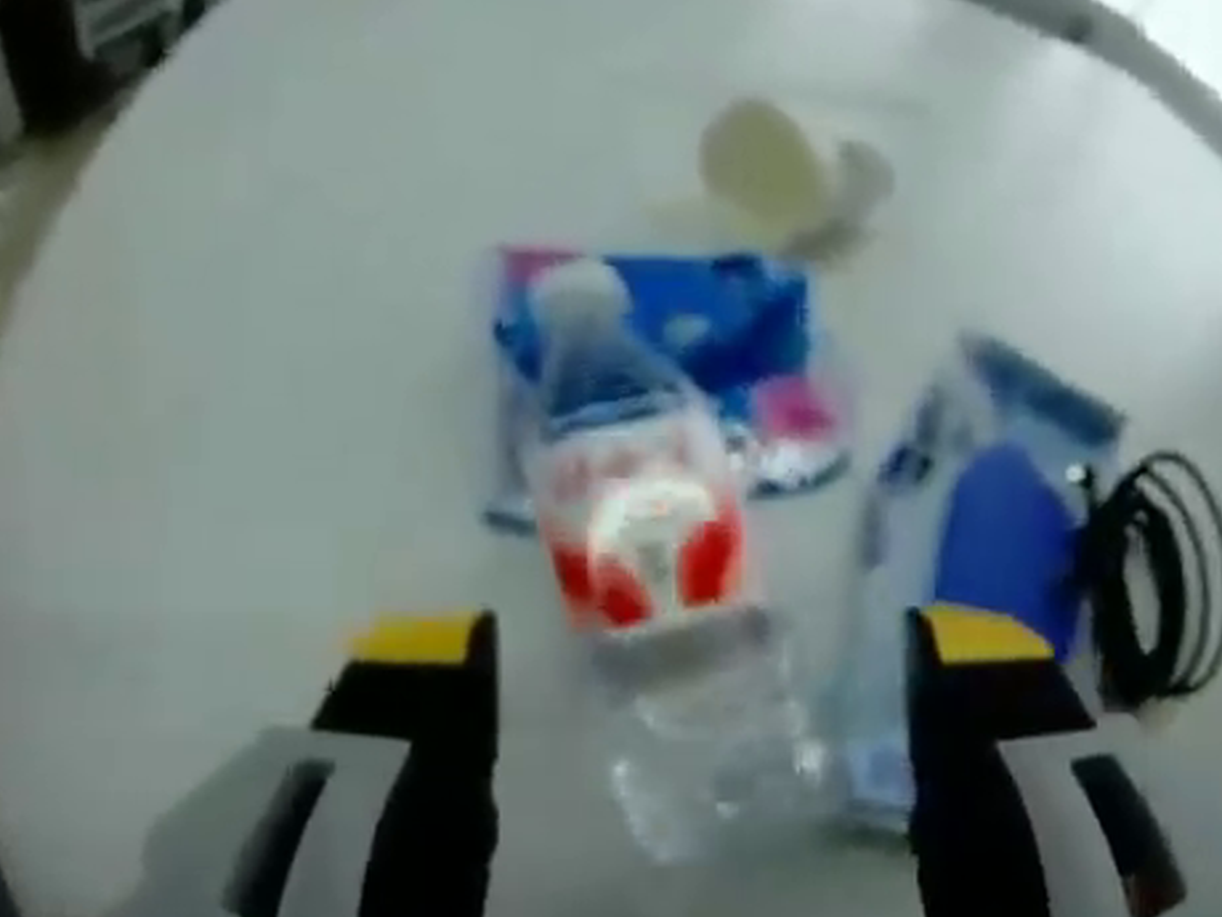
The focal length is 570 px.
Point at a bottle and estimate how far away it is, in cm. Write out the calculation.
Position in the image: (715, 753)
Opposite edges: (559, 581), (744, 524)
Span in pixels = √((744 − 559)² + (581 − 524)²) = 194 px
True span ≈ 4.4 cm
Depth = focal length × true span / span in pixels = 570 × 4.4 / 194 = 12.9 cm
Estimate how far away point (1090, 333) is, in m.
0.30
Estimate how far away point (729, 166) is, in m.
0.25
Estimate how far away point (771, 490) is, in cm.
19.6
